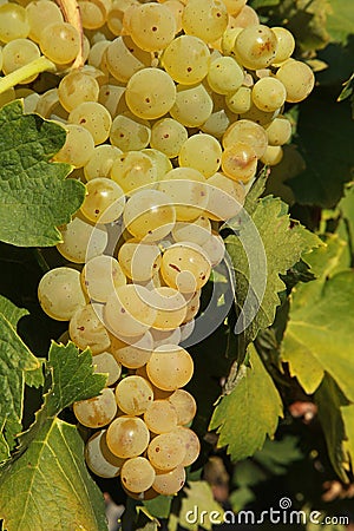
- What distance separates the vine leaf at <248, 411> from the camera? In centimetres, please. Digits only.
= 44.6
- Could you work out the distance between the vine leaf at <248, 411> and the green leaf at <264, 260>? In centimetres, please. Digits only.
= 8.9
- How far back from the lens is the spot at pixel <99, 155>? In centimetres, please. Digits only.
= 36.7
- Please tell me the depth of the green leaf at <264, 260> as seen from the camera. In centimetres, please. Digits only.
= 37.5
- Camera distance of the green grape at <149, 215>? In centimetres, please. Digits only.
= 35.4
